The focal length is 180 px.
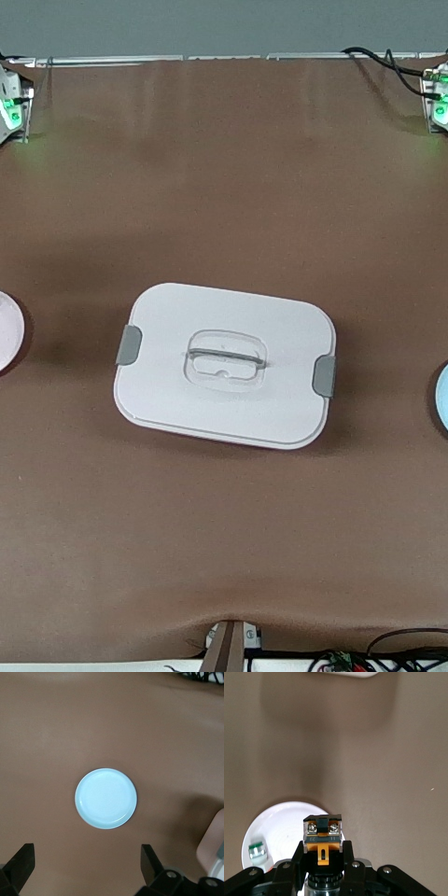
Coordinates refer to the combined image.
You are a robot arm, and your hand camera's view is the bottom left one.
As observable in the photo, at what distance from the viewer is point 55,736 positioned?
21.92 inches

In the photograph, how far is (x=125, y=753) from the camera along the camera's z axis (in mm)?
554

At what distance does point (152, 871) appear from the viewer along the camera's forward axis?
0.12m

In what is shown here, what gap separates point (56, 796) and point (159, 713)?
0.41m

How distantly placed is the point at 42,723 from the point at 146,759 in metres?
0.34

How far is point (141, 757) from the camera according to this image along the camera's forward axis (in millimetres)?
554

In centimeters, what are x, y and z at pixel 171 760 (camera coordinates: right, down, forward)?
(17.6, -6.9, 55.2)

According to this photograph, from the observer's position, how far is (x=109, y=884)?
592 millimetres

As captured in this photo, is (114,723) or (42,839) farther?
(42,839)

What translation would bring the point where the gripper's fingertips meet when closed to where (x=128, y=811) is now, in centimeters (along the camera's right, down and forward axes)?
(7.3, 2.1, 39.6)

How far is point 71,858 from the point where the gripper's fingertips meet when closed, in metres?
0.48

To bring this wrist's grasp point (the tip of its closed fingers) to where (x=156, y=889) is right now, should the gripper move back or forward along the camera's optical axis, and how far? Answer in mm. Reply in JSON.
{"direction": "back", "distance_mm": 74}

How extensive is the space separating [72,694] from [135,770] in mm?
299

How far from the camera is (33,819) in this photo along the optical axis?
58.2 cm

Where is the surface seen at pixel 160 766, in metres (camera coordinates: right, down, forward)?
(0.144, -0.052, 0.555)

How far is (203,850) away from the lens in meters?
0.52

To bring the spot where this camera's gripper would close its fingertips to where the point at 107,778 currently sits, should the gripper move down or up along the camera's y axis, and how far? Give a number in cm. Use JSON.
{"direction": "up", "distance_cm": 8.0}

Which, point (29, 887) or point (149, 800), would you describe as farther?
point (29, 887)

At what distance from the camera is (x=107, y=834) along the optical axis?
0.58 metres

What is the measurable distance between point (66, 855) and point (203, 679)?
2.213 ft

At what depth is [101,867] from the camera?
1.929 feet

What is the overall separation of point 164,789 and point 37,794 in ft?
1.32

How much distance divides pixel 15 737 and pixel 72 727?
0.625 ft

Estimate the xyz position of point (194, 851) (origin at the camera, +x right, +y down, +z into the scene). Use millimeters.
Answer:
(255, 209, 573)
